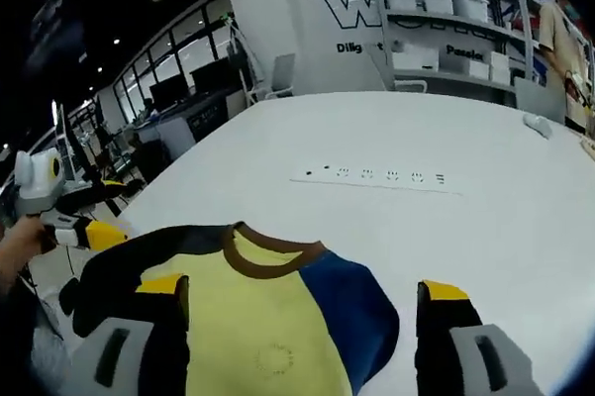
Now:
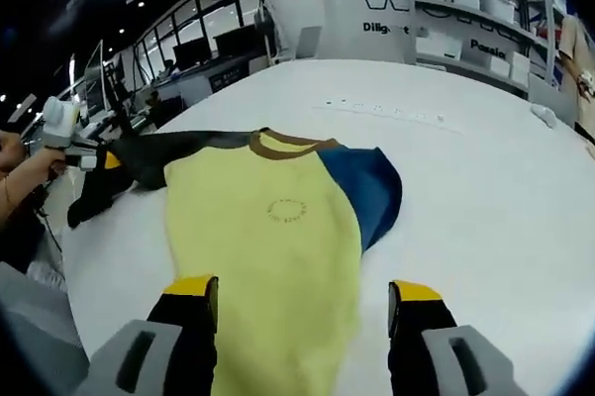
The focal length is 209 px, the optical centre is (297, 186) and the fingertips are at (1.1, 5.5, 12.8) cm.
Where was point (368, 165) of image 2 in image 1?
[358, 294]
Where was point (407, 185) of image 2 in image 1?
[406, 307]
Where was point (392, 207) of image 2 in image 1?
[387, 346]
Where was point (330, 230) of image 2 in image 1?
[320, 388]
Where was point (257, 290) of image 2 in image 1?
out of view
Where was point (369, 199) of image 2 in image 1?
[361, 344]
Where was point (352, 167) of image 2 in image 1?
[341, 295]
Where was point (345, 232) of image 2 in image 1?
[336, 393]
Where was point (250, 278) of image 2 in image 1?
out of view
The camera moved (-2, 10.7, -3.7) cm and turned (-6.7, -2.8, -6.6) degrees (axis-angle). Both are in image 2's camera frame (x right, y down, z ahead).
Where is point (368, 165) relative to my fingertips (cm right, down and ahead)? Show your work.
In image 1: (358, 294)
Lens distortion: too large to triangulate
Depth by eye ≈ 20.0 cm
Right of the camera ≈ 7.1 cm
Down from the camera ≈ -2.0 cm
Offset = (right, down, depth) − fingertips = (7.1, -2.0, 20.0) − (1.1, 5.5, 12.8) = (6.0, -7.5, 7.2) cm
Would the fingertips close on that exact spot? no
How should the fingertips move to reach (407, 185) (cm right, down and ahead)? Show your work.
In image 1: (406, 307)
Lens distortion: too large to triangulate
Depth by eye ≈ 20.9 cm
Right of the camera ≈ 12.2 cm
Down from the camera ≈ -0.1 cm
Offset = (right, down, depth) − fingertips = (12.2, -0.1, 20.9) − (1.1, 5.5, 12.8) = (11.1, -5.6, 8.1) cm
Would the fingertips close on that exact spot? no
